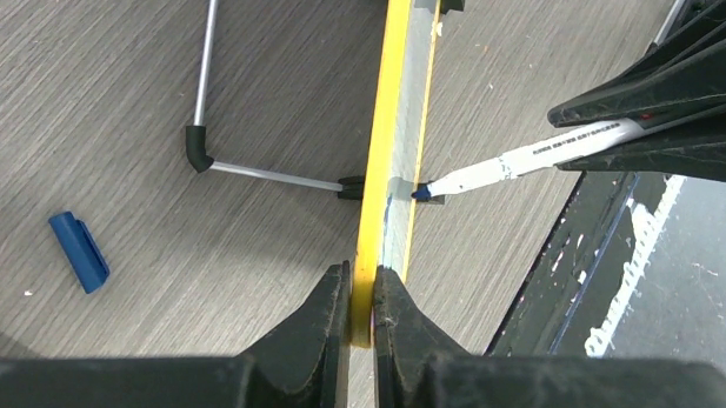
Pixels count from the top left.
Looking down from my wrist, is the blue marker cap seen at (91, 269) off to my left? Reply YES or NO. YES
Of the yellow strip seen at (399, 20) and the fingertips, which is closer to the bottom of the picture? the fingertips
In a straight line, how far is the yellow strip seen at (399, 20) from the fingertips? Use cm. 7.2
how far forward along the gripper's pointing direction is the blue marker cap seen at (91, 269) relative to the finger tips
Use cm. 6.2
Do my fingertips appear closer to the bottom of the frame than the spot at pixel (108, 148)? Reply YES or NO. YES
